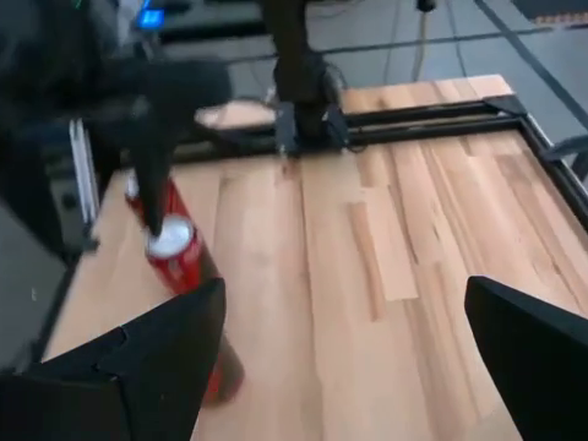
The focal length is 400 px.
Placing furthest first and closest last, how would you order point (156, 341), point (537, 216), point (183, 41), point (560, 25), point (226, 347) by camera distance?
point (560, 25)
point (183, 41)
point (537, 216)
point (226, 347)
point (156, 341)

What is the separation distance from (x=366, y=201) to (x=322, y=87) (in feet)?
0.630

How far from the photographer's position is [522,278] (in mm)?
494

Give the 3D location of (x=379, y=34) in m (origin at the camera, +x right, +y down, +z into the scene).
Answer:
(0.603, -1.308, 2.768)

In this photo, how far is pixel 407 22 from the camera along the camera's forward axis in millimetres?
2859

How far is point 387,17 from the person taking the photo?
9.617 feet

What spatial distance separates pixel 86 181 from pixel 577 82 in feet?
8.774

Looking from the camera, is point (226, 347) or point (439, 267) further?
point (439, 267)

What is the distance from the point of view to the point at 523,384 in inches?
3.16

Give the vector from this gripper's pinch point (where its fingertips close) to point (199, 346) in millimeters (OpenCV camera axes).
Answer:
(-36, 8, -21)

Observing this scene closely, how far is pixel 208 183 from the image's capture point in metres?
0.677

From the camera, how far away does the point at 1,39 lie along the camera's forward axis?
0.477ft

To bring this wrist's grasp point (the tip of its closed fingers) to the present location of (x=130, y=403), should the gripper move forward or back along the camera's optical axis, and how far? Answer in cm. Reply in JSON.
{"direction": "back", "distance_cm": 4.6}

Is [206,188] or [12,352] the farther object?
[206,188]

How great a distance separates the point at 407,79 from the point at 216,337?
2.529 meters

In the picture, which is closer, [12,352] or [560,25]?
[12,352]

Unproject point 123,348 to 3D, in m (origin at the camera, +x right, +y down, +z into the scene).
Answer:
(-0.028, 0.021, 0.067)

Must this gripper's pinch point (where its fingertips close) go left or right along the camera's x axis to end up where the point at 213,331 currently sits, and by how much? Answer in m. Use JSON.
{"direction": "left", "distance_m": 0.035}

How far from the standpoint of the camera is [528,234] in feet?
1.765

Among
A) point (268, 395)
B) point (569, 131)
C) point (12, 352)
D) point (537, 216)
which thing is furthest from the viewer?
point (569, 131)

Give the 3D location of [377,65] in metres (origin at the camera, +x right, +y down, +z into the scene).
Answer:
(0.537, -0.986, 2.502)

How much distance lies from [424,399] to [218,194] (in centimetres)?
42.7

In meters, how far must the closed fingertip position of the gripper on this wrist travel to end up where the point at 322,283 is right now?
0.421

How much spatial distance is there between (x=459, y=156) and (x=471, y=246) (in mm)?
191

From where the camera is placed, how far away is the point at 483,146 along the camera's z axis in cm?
66.5

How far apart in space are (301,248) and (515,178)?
1.174ft

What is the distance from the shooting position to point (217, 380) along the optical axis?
0.391 meters
